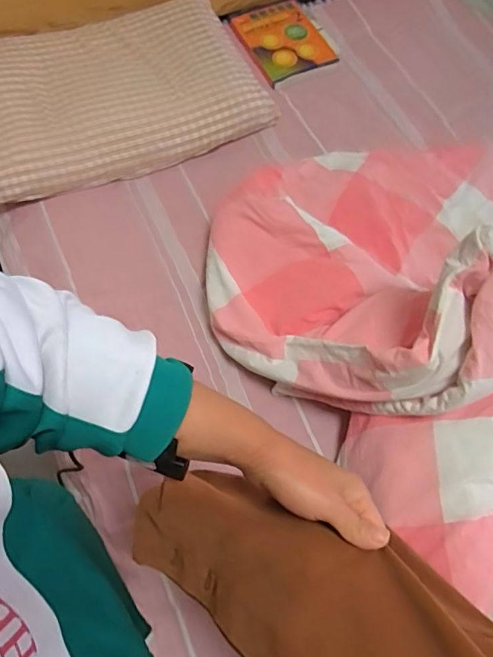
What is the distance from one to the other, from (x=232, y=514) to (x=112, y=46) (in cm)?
114.7

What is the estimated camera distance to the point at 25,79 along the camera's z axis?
1.068 meters

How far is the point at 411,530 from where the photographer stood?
67.5 cm

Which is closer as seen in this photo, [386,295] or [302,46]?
[386,295]

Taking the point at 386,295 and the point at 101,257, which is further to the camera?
the point at 101,257

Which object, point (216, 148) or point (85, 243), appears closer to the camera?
point (85, 243)

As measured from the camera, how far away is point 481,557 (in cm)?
64.8

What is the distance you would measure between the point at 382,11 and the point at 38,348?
1.477 m

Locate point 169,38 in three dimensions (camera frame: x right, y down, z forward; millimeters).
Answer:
(-192, -701, 1182)

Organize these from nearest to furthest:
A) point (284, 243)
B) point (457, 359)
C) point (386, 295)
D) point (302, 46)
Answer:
point (457, 359) < point (386, 295) < point (284, 243) < point (302, 46)

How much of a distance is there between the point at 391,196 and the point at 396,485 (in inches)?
22.88

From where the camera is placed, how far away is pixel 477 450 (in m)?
0.693

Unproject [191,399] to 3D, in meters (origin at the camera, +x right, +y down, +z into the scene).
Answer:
(-0.043, 0.055, 0.368)

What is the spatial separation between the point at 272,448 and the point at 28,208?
0.908 meters

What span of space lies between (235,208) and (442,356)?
476 millimetres

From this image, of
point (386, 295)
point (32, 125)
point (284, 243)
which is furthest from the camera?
point (32, 125)

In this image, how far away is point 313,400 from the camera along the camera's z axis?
895mm

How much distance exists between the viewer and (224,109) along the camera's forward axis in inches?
43.70

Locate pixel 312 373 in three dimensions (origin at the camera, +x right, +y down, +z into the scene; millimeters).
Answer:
(101, 73, 788)

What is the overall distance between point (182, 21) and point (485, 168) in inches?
31.02

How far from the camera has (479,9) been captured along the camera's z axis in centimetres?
138.3

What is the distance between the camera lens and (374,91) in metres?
1.235

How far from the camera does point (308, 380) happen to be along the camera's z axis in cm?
79.3
